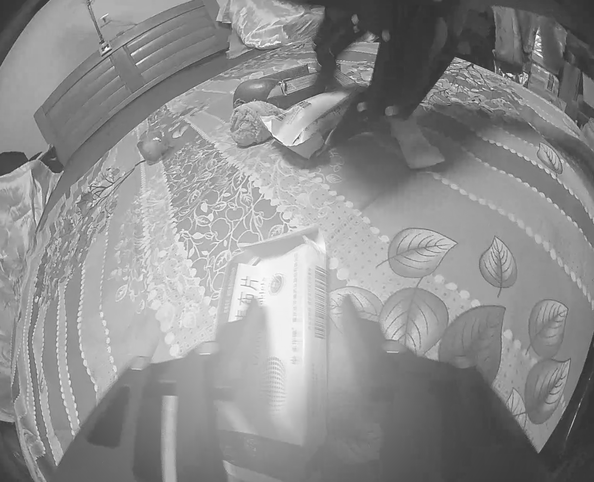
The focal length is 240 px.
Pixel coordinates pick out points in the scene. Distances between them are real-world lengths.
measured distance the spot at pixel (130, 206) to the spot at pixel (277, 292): 262 mm
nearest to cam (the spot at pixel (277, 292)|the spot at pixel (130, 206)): the spot at pixel (277, 292)
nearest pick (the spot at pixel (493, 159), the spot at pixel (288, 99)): the spot at pixel (493, 159)
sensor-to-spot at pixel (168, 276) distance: 161 mm
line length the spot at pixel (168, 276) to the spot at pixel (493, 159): 303 mm
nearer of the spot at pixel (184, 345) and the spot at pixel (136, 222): the spot at pixel (184, 345)
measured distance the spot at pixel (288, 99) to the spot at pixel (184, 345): 249 mm
